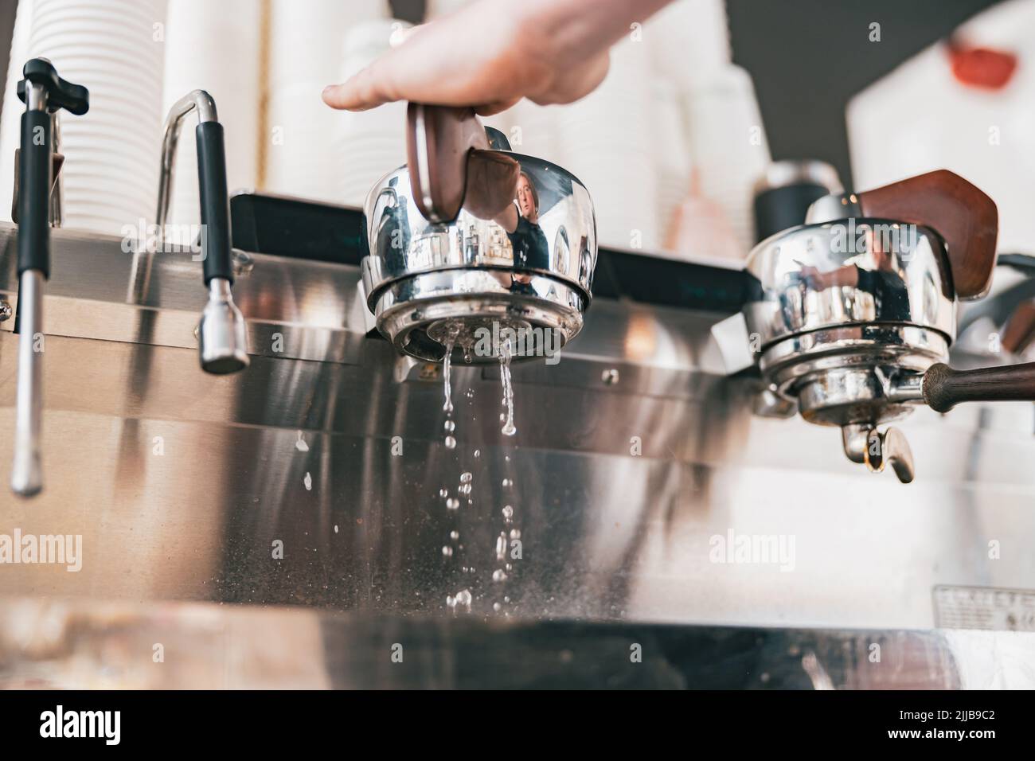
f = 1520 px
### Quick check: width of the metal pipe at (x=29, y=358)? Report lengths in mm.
10 mm

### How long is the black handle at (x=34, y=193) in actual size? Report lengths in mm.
74 mm

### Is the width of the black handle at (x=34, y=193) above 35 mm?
nope

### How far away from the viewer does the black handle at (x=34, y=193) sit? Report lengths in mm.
712 mm

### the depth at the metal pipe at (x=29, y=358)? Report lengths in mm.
680 mm

